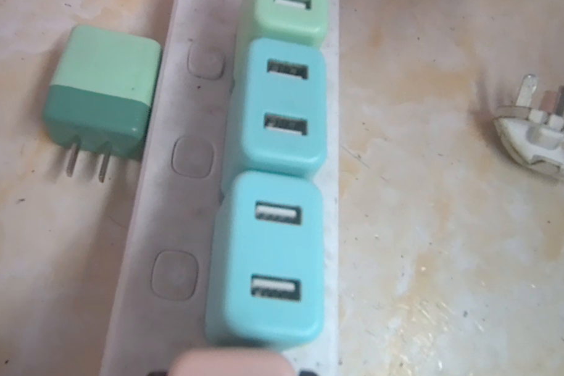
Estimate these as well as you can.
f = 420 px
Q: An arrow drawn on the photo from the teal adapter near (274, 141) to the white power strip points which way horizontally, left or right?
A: Left
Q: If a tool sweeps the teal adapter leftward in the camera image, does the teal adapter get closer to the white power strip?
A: Yes
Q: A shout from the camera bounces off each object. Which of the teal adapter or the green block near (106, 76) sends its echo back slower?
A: The green block
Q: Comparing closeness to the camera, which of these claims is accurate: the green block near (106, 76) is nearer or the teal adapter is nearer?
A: The teal adapter is nearer
